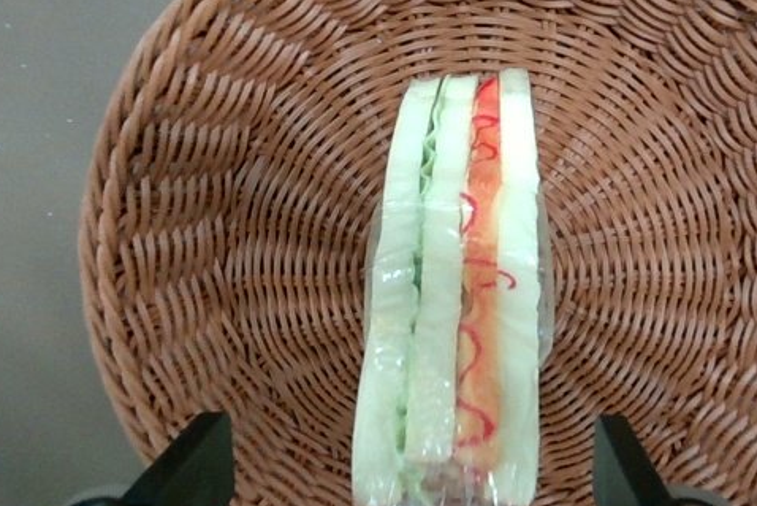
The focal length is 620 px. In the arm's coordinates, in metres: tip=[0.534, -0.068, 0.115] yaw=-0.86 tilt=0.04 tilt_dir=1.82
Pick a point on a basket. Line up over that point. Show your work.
Basket: at (718, 175)
Spot straight below the gripper: (418, 424)
Offset right in the image ≈ 0.113 m
Offset up in the image ≈ 0.058 m
Image right, in the arm's axes = (cos(yaw), sin(yaw)) = (cos(-0.86), sin(-0.86)) = (0.652, -0.758)
Image up, in the arm's axes = (-sin(yaw), cos(yaw)) = (0.758, 0.652)
Move = offset right × image right + offset up × image up = 0.113 × (0.652, -0.758) + 0.058 × (0.758, 0.652) = (0.118, -0.048) m
Target = tip + move = (0.534, -0.068) + (0.118, -0.048) = (0.652, -0.116) m
Length of the move = √(0.118² + (-0.048)²) = 0.127 m
Lined up before the move (within 0.02 m)? 0.127 ≥ 0.02, so no
